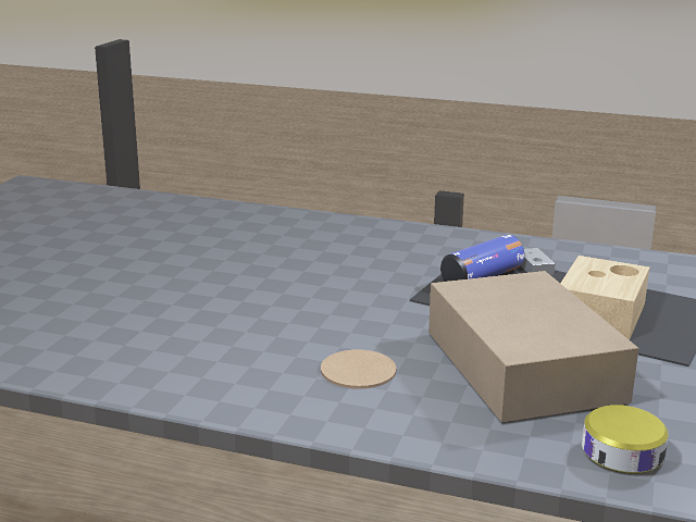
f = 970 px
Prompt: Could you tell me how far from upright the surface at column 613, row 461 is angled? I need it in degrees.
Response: About 0 deg

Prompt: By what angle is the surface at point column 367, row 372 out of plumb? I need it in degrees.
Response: About 90 deg

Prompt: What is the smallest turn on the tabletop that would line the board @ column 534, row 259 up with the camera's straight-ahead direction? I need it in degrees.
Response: About 13 deg

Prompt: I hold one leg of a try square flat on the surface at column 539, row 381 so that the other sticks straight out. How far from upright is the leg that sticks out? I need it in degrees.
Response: About 90 deg

